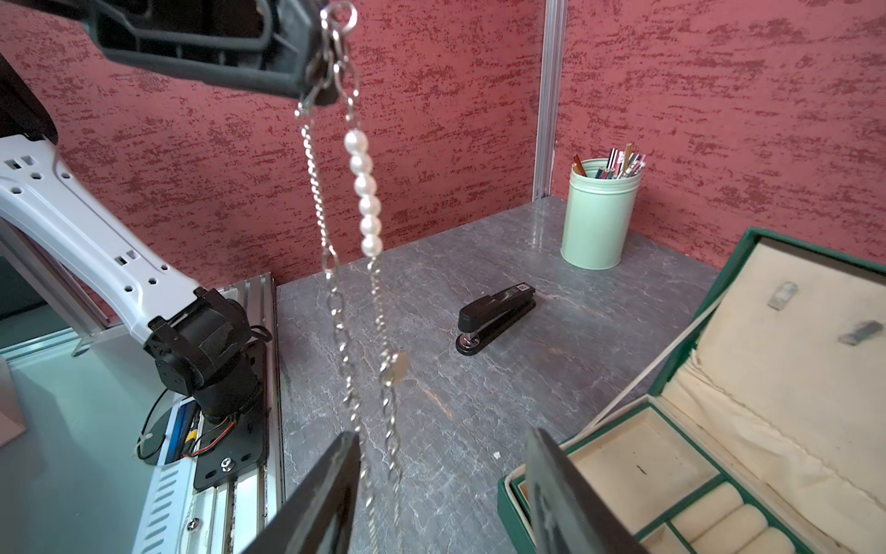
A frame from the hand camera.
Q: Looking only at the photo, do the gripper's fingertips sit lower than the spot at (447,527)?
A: No.
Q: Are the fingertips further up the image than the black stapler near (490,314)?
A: No.
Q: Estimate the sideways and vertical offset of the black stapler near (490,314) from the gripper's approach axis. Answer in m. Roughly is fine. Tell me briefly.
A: Go 0.07m right and 0.16m down.
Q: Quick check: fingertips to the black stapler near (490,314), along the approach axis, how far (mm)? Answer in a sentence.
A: The axial distance from the jaws to the black stapler near (490,314) is 300mm.
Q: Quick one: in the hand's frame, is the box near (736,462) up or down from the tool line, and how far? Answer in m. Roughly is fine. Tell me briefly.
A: You'd move 0.15m down.
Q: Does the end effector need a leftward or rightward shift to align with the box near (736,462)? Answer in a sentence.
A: To line up with the box near (736,462), the gripper must shift right.
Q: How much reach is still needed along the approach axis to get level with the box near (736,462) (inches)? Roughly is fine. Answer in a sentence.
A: Projected onto the approach axis, the distance from the fingertips to the box near (736,462) comes to 4in.
